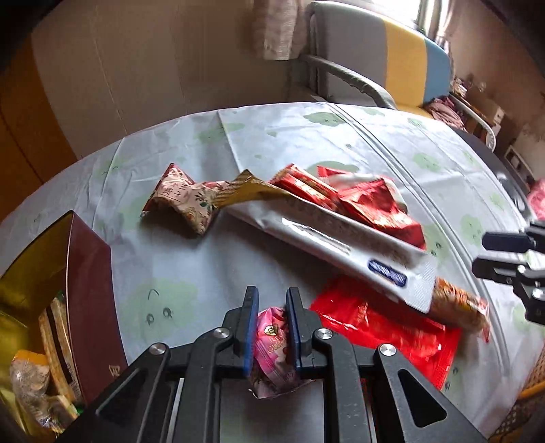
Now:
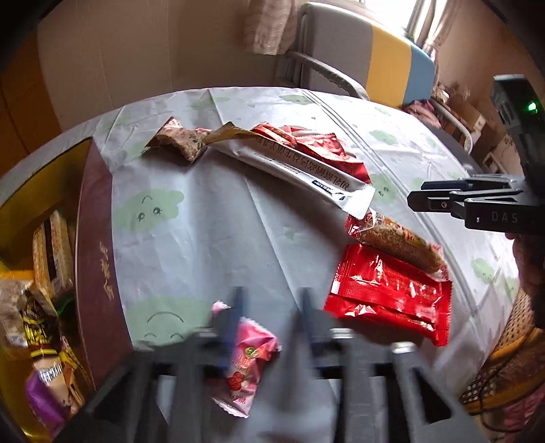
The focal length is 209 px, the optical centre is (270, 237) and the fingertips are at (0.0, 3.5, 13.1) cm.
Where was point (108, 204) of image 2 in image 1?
[110, 294]
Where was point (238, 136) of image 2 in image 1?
[262, 196]
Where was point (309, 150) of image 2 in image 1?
[355, 211]
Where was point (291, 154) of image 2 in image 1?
[337, 223]
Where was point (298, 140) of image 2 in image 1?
[341, 196]
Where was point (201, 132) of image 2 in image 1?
[210, 188]
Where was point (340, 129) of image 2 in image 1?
[380, 158]
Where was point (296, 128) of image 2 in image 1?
[332, 170]
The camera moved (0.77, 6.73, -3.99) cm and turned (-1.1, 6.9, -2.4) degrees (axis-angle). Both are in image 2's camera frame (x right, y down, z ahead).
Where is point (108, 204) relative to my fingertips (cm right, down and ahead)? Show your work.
Match in image 1: (110, 294)
Lens distortion: too large to triangulate
Depth by eye: about 14.4 cm
Right of the camera: about -14.5 cm
Down from the camera: about -2.9 cm
Offset = (right, down, depth) - fingertips = (-14.5, -2.9, 14.4) - (0.0, 3.5, 13.1) = (-14.5, -6.4, 1.3) cm
Between the fingers? no
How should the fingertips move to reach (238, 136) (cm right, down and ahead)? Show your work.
Match in image 1: (262, 196)
Lens distortion: too large to triangulate
Depth by eye: about 19.0 cm
Right of the camera: about -3.1 cm
Down from the camera: about -10.1 cm
Offset = (right, down, depth) - fingertips = (-3.1, -10.1, 19.0) - (0.0, 3.5, 13.1) = (-3.1, -13.6, 5.9) cm
Between the fingers? no
